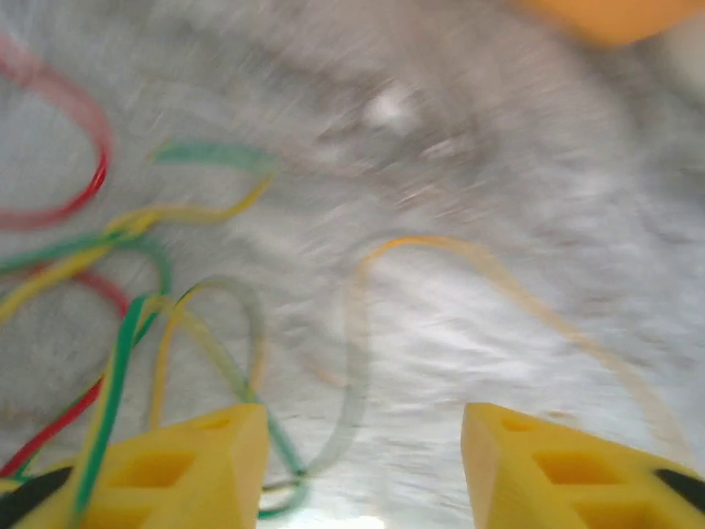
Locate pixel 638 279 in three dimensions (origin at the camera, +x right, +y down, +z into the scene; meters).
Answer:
(0.165, 0.008, 0.251)

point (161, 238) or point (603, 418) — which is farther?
point (603, 418)

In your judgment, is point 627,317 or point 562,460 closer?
point 562,460

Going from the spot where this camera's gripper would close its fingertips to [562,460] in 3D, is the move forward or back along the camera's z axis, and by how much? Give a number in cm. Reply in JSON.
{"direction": "back", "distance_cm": 2.3}

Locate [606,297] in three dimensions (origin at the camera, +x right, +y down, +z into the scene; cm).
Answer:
(13.7, 1.7, 23.6)

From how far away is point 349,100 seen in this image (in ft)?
0.577

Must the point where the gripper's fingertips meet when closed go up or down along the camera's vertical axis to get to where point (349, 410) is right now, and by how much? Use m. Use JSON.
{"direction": "down", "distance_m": 0.019}

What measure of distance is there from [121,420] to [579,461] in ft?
0.399

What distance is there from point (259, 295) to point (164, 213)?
0.041 meters

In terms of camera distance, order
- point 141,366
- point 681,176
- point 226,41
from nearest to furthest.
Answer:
point 141,366
point 226,41
point 681,176

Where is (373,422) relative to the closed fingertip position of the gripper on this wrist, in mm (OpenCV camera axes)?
(5, 25, 71)

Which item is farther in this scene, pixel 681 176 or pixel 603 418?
pixel 681 176

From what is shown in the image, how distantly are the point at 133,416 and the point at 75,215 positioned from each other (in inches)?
2.46

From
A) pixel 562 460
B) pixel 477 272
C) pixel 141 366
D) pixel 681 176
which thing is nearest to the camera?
pixel 562 460

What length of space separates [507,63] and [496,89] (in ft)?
0.063

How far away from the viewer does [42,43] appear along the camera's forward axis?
12.9 centimetres

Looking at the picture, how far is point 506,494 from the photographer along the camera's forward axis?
2.66 inches

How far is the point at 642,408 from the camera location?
23.9 cm

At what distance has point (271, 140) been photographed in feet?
0.521

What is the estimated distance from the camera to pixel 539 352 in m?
0.208

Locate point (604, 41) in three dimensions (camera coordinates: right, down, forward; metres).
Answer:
(0.137, -0.124, 0.237)

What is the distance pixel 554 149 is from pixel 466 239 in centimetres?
8.4

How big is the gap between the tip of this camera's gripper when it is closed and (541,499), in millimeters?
43

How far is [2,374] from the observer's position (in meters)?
0.116

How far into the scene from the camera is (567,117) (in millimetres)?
239

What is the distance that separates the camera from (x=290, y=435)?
14.9 centimetres

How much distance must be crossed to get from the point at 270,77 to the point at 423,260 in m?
0.094
